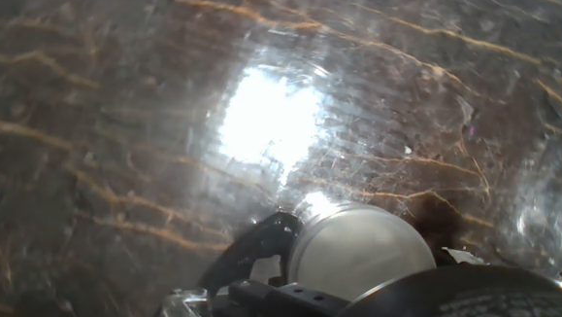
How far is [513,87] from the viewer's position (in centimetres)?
27.7

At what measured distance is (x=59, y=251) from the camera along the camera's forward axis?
0.267 meters

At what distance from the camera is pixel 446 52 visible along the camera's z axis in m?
0.278

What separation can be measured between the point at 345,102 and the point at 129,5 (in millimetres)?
147

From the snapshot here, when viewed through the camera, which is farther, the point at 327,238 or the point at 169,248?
the point at 169,248

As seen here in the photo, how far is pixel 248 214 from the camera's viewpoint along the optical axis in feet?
0.888

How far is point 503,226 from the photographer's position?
27.3 cm

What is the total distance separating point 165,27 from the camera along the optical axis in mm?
275

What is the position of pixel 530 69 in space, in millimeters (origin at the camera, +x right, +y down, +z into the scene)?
(157, -56, 278)

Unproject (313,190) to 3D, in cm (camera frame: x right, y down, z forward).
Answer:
(2.0, 2.0, 27.2)

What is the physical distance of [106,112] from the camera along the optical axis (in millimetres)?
272

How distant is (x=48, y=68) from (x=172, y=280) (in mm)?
151

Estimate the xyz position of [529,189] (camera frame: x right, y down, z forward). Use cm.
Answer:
(15.5, 1.9, 27.5)

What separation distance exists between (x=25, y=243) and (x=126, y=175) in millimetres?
72

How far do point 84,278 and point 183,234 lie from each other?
6.4 cm

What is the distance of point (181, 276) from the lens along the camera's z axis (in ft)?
0.878

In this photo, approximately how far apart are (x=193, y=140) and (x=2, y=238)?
12.9 cm

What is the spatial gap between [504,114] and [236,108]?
16.8 cm

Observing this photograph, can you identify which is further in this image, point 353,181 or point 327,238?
point 353,181

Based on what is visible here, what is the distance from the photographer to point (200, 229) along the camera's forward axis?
0.270 m

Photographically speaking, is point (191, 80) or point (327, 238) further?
point (191, 80)
